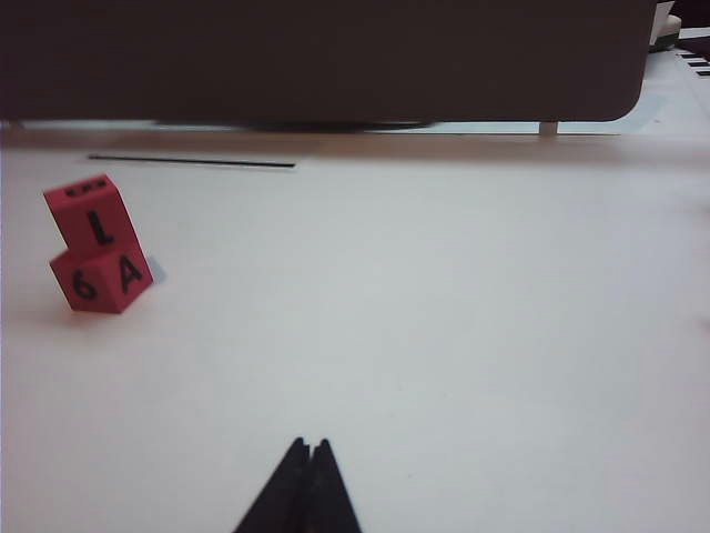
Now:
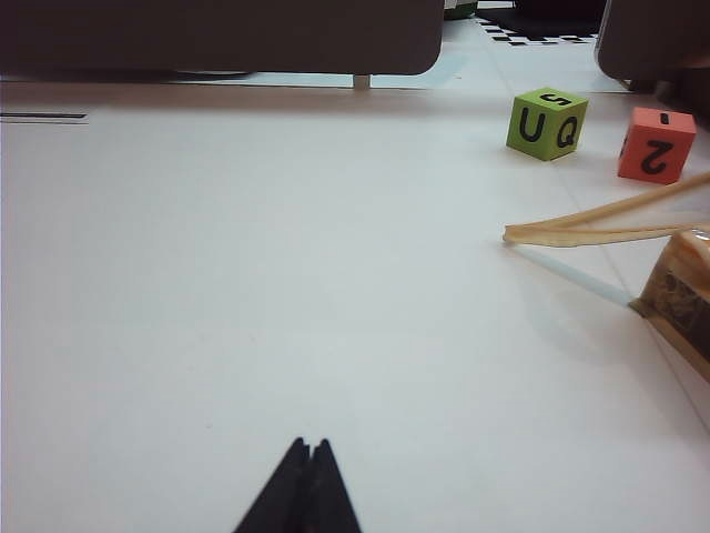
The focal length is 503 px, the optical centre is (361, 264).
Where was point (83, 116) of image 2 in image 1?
[293, 165]
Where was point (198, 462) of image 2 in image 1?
[400, 510]
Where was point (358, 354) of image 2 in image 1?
[551, 428]
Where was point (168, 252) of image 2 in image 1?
[366, 300]
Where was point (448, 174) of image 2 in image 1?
[648, 235]
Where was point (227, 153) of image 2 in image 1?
[416, 204]
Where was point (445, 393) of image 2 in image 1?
[647, 486]
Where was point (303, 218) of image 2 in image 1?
[489, 275]
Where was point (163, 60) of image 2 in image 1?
[360, 113]
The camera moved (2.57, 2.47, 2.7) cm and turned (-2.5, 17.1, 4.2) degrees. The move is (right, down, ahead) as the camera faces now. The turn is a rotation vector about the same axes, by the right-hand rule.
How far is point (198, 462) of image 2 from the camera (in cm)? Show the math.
Match in image 1: (400, 510)
Lens distortion: small
Corrected for the turn = (400, 510) rotated by (2.5, -17.1, -4.2) degrees = (266, 489)
Disparity in x = 266 - 198 = 68 px
Pixels from centre = 266 - 361 = -95 px
Depth = (focal length * move right - pixels from centre * move ahead) / disparity = (503 * 2.57 - (-95) * 2.7) / 68 = (1292.71 - (-256.5)) / 68 = 1549.21 / 68 = 22.8 cm
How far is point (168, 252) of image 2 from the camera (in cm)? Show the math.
Match in image 1: (366, 300)
Lens distortion: small
Corrected for the turn = (366, 300) rotated by (2.5, -17.1, -4.2) degrees = (214, 284)
Disparity in x = 214 - 168 = 46 px
Pixels from centre = 214 - 361 = -147 px
Depth = (focal length * move right - pixels from centre * move ahead) / disparity = (503 * 2.57 - (-147) * 2.7) / 46 = (1292.71 - (-396.9)) / 46 = 1689.61 / 46 = 36.7 cm
